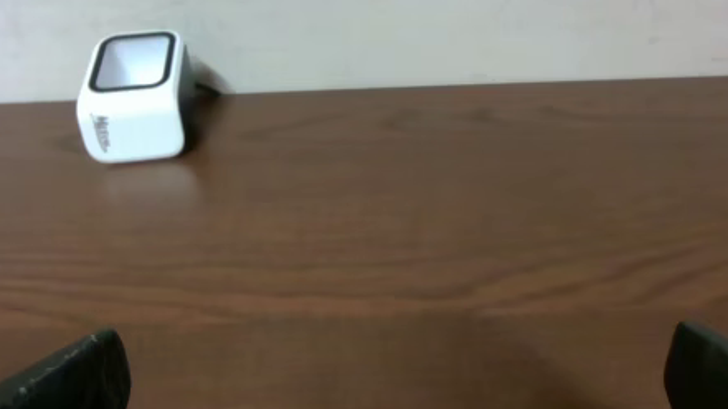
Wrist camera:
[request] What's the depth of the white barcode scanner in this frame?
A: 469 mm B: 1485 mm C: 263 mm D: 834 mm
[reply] A
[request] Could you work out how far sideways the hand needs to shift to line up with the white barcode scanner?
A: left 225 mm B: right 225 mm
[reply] A
